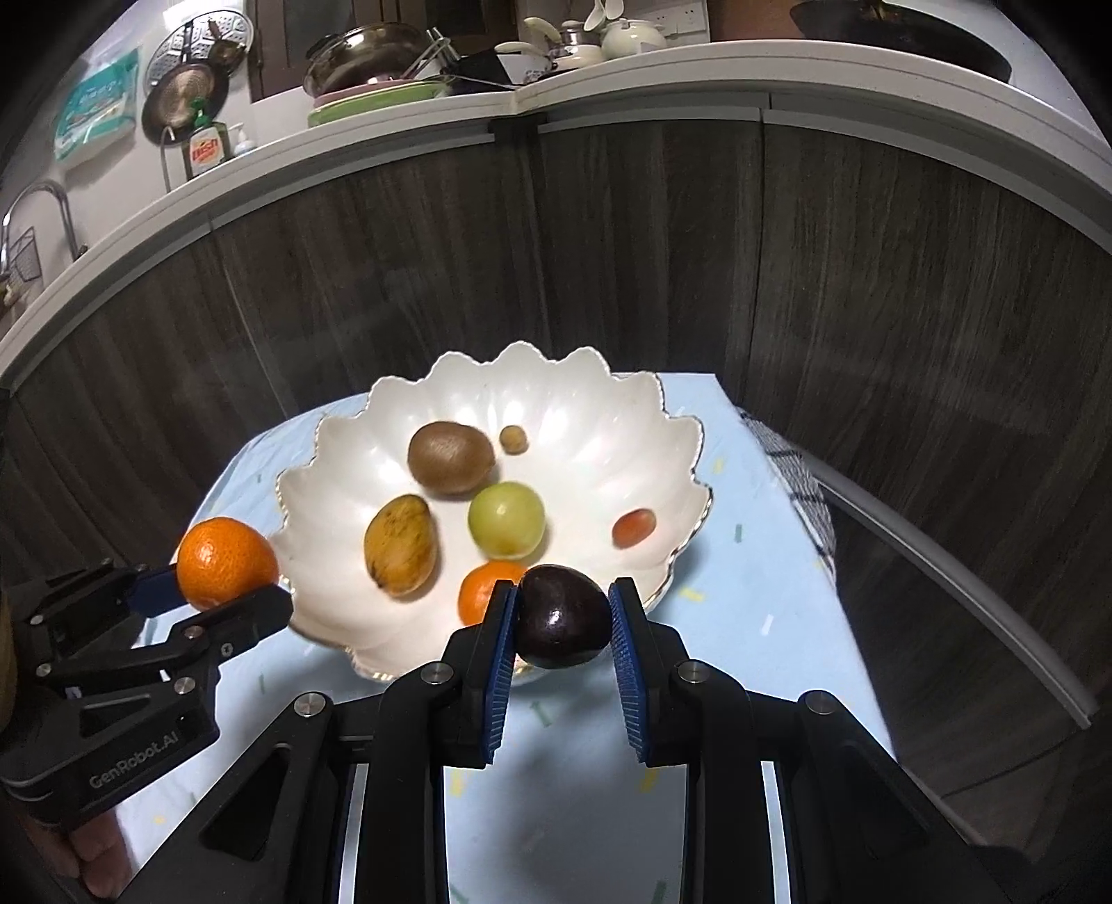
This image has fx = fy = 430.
Q: Keeping the checked cloth at column 799, row 480 where it is, which way must the bowl at column 625, row 431 be moved to reach it, right or left?
(1) left (2) right
A: 2
Q: To reach the red grape tomato at column 634, row 528, which is stationary, would the dark purple plum move closer to the camera or farther from the camera?
(1) farther (2) closer
A: 1
Q: quick one: in the image, would the dark purple plum go down or up to get to the checked cloth at column 799, row 480?
(1) up (2) down
A: 1
Q: Measured against the bowl at column 625, row 431, does the kiwi sit left or right in the frame?
(1) left (2) right
A: 1
Q: Which direction, right or left, would a robot push the checked cloth at column 799, row 480 to get it to the green fruit at column 507, row 518?
(1) right (2) left
A: 2
Q: What 3D move in camera directions (left/right, up/down, forward/back) takes the kiwi at column 451, row 458 to the position of the mango at column 402, row 553?
(1) left: 2 centimetres, then up: 6 centimetres, then back: 5 centimetres (2) left: 2 centimetres, then down: 6 centimetres, then back: 5 centimetres
A: 2
Q: Which direction on screen, down or up, brings the dark purple plum to the bowl at column 625, row 431?
(1) down (2) up
A: 2
Q: Compared to the dark purple plum, is the checked cloth at column 799, row 480 more to the left or to the right in this photo?
(1) left (2) right
A: 2
